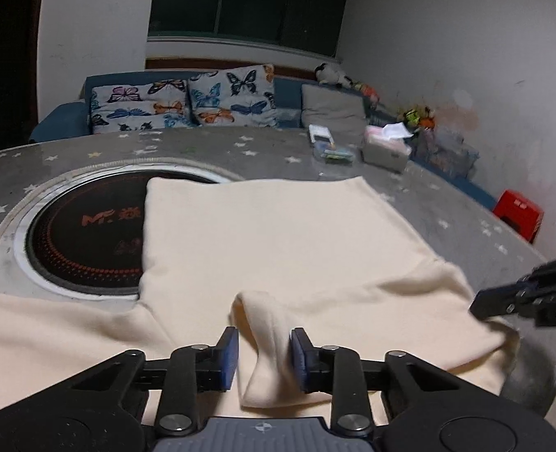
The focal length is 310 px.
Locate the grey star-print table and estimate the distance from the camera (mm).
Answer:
[57, 156], 399 mm

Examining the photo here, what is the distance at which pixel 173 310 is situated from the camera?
0.591ft

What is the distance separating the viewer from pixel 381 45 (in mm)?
2516

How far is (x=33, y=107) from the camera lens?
1468 mm

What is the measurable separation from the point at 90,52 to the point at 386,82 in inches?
98.43

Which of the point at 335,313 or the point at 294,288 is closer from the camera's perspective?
the point at 335,313

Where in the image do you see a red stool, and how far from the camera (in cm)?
(520, 214), 139.4 cm

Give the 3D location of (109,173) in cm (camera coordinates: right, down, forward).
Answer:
(-22.4, -7.6, 36.3)

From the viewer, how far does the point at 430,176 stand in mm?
602

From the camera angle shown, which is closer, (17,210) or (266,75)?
(17,210)

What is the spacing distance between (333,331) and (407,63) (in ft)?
9.443

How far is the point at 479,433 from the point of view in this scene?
0.044 metres

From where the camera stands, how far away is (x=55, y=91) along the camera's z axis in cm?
150.3

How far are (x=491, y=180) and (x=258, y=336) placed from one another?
92.14 inches

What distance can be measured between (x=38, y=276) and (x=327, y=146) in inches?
19.44

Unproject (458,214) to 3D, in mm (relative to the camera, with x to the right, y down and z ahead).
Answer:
(298, -26, 442)

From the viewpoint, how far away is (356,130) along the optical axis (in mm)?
2321

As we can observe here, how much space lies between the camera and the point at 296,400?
0.134 meters

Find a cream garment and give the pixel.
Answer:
(275,239)

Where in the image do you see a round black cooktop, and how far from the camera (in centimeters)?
(86, 239), 24.1 centimeters

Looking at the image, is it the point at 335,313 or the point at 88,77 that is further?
the point at 88,77
